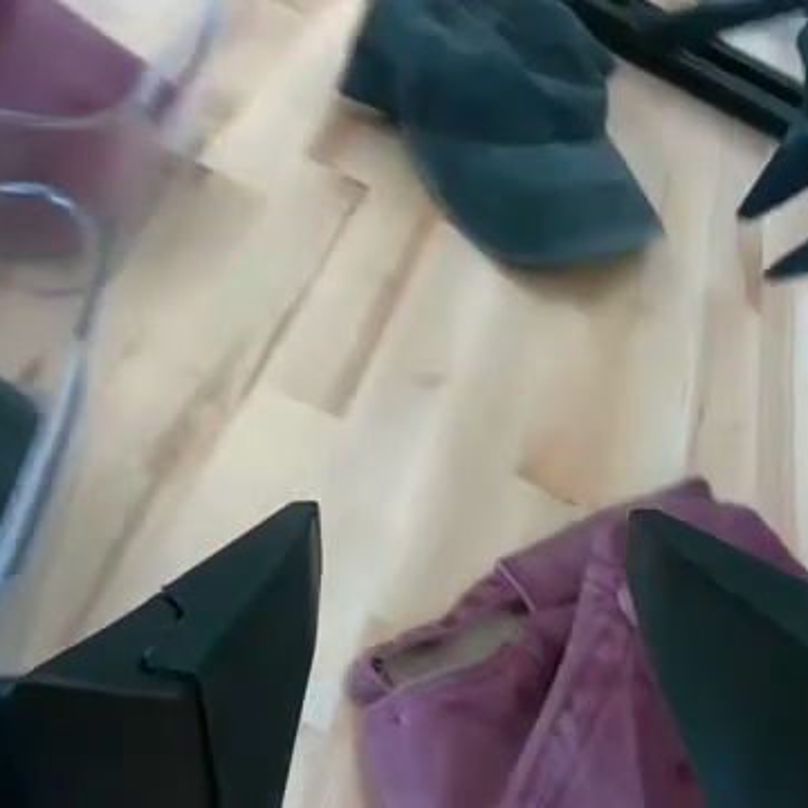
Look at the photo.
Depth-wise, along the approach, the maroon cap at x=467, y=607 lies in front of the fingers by 162 mm.
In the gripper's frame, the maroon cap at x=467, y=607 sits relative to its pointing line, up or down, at 126 mm down.
